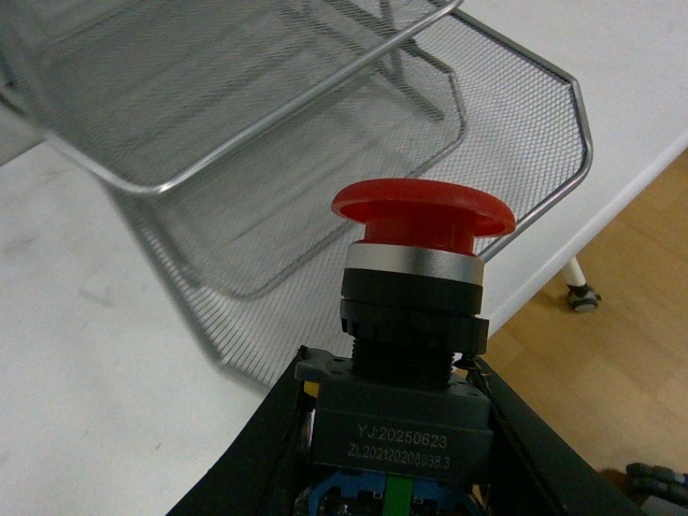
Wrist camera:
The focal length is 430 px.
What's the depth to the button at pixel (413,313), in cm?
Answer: 7.7 cm, roughly.
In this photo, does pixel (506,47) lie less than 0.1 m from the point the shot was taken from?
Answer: no
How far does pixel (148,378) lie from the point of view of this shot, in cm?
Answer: Somewhere near 31.5 cm.
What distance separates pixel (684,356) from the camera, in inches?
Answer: That's 37.2 in.
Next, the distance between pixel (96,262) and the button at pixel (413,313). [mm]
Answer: Close to 374 mm.
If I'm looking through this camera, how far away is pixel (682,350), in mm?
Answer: I'd say 950 mm.
